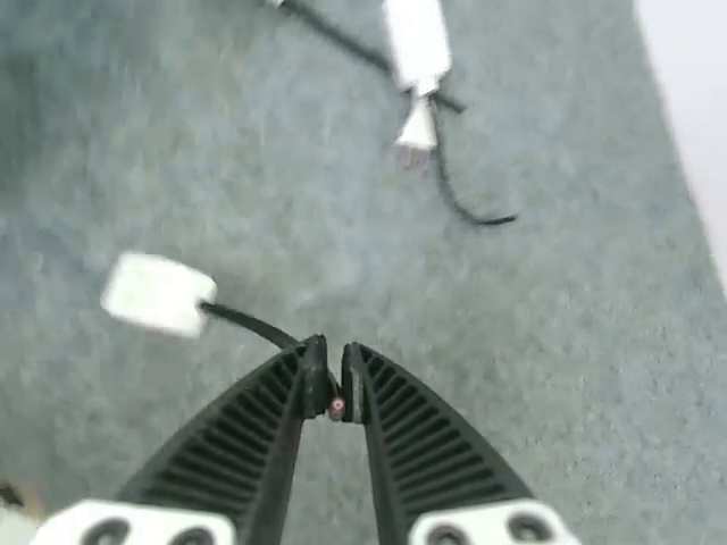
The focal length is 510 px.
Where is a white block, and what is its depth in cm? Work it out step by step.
Pixel: (158, 295)
Opposite edges: (146, 327), (171, 260)
Size in pixels = √((171 − 146)² + (327 − 260)²) = 72 px
Real size ≈ 3.8 cm
Depth = focal length × real size / size in pixels = 510 × 3.8 / 72 = 26.9 cm
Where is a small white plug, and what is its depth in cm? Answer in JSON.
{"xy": [418, 131], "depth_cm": 33.4}
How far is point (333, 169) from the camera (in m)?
0.312
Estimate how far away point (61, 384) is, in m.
0.259
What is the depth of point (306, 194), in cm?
30.6
